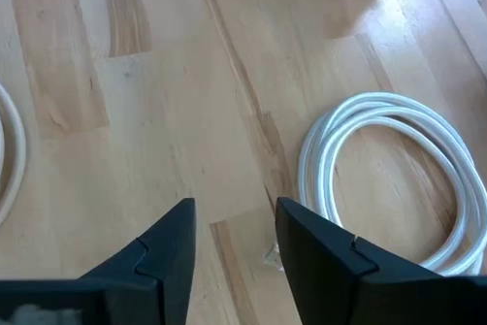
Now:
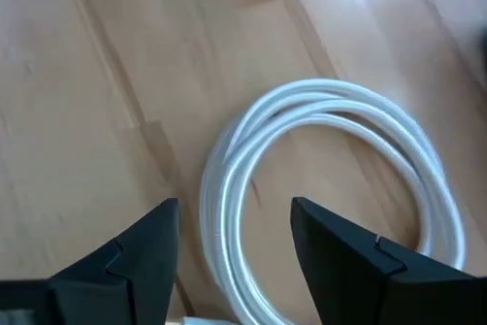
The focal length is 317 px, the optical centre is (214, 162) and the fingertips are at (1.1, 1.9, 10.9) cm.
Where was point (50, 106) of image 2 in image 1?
[198, 95]
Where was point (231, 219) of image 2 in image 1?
[325, 187]
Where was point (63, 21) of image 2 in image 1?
[208, 39]
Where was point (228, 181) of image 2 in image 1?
[324, 155]
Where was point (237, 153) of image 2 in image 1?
[326, 140]
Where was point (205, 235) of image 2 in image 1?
[303, 193]
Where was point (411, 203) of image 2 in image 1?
[450, 191]
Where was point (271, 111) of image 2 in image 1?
[348, 112]
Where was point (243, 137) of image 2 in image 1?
[331, 129]
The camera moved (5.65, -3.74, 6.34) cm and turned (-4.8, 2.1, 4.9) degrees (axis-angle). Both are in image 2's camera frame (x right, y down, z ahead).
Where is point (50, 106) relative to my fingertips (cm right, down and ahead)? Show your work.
Same point in image 1: (198, 95)
Lens distortion: small
With the camera's turn undone = (198, 95) rotated by (4.8, -2.1, -4.9) degrees = (179, 69)
Shift in x = 179 - 50 = 129 px
Pixels from centre = 179 - 214 = -35 px
Depth = (focal length * move right - pixels from centre * move ahead) / shift = (317 * 5.65 - (-35) * 6.34) / 129 = (1791.05 - (-221.9)) / 129 = 2012.95 / 129 = 15.6 cm
Right of the camera = (x - centre x) * depth / focal length = (50 - 214) * 15.6 / 317 = -8.1 cm
Down from the camera = (y - centre y) * depth / focal length = (106 - 162) * 15.6 / 317 = -2.8 cm
Offset = (right, down, depth) - fingertips = (-8.1, -2.8, 15.6) - (1.1, 1.9, 10.9) = (-9.2, -4.7, 4.7) cm
Between the fingers? no
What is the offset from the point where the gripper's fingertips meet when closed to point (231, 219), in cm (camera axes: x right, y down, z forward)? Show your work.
Same point in image 1: (325, 187)
Lens distortion: small
With the camera's turn undone = (325, 187) rotated by (4.8, -2.1, -4.9) degrees = (313, 151)
Shift in x = 313 - 231 = 82 px
Pixels from centre = 313 - 214 = 99 px
Depth = (focal length * move right - pixels from centre * move ahead) / shift = (317 * 5.65 - 99 * 6.34) / 82 = (1791.05 - 627.66) / 82 = 1163.39 / 82 = 14.2 cm
Right of the camera = (x - centre x) * depth / focal length = (231 - 214) * 14.2 / 317 = 0.8 cm
Down from the camera = (y - centre y) * depth / focal length = (219 - 162) * 14.2 / 317 = 2.6 cm
Offset = (right, down, depth) - fingertips = (0.8, 2.6, 14.2) - (1.1, 1.9, 10.9) = (-0.3, 0.7, 3.3) cm
Between the fingers? no
